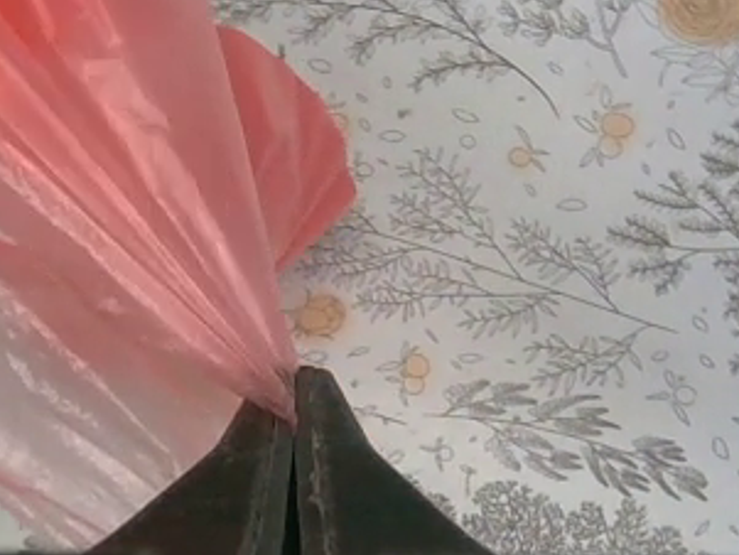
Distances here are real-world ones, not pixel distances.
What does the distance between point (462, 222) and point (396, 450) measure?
9.8 cm

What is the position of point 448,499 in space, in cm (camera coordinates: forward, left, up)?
(39.0, -3.1, -8.9)

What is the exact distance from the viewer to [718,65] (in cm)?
41.0

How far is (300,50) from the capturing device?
0.42 meters

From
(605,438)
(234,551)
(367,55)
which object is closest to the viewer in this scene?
(234,551)

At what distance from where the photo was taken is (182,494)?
9.4 cm

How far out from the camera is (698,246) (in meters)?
0.40

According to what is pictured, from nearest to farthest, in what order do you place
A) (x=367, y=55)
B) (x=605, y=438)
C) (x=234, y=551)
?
(x=234, y=551), (x=605, y=438), (x=367, y=55)

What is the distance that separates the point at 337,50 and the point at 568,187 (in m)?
0.12

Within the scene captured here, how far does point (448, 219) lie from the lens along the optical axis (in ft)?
1.34

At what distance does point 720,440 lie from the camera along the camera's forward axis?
0.39m

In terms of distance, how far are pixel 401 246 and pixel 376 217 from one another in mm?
16

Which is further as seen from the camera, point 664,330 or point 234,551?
point 664,330

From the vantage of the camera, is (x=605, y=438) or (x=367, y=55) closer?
(x=605, y=438)

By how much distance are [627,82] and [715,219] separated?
6.8 cm

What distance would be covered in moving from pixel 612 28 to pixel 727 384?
15.5 centimetres

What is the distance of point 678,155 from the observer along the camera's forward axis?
40.6 centimetres

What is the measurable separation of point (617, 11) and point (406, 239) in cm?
13.3

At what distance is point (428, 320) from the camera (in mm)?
401

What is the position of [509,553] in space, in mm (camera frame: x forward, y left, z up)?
(385, -55, -109)

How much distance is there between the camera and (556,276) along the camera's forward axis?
1.316 feet

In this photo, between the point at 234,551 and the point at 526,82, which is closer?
the point at 234,551

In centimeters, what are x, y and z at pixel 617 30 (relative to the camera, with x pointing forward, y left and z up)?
(41.5, -10.5, 10.5)
